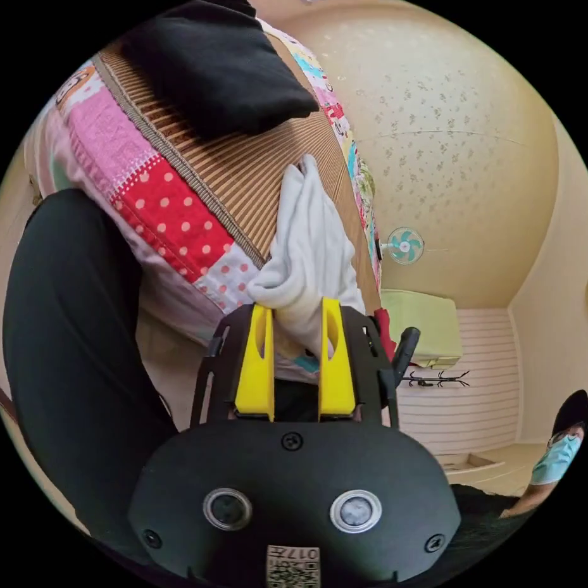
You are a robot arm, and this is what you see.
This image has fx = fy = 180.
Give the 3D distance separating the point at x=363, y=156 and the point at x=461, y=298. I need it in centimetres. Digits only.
251.2
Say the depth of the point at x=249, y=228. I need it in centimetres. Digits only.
18.7
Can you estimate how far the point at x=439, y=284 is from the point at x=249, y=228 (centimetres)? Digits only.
281.7
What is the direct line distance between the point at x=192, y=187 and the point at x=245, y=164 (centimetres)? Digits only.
8.8
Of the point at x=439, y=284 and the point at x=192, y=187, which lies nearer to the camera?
point at x=192, y=187
